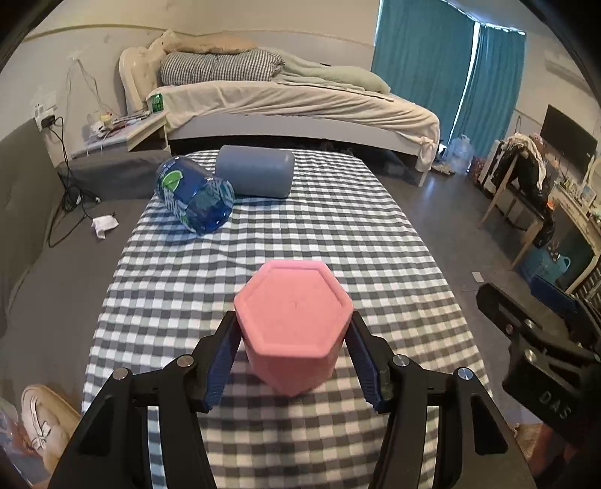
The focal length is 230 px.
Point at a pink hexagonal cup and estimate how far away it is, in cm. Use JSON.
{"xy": [293, 309], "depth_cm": 10.0}
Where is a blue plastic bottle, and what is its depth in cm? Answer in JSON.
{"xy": [201, 199], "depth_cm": 22.6}
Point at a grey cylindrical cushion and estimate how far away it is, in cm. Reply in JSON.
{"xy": [259, 172], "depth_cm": 28.4}
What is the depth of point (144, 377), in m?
0.063
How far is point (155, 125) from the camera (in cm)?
91.3
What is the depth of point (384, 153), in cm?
173.6
